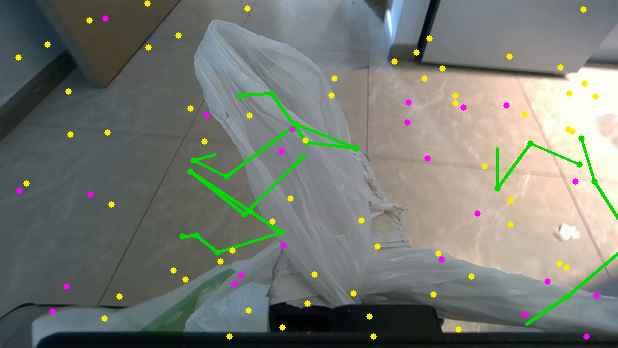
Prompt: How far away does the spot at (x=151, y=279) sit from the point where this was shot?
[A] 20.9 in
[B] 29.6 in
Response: [B]

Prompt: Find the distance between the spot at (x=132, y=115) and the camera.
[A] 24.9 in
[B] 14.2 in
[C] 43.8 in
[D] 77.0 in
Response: [C]

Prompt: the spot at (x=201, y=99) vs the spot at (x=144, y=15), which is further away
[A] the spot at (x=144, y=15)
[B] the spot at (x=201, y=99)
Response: [A]

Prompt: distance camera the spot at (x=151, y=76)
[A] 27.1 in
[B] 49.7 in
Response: [B]

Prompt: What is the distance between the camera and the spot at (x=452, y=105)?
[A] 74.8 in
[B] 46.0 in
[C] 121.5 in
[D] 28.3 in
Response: [B]

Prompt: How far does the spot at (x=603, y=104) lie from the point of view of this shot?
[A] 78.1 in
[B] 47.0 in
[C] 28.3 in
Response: [B]

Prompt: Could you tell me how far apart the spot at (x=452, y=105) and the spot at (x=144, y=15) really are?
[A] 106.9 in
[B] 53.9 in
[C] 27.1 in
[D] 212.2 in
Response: [B]

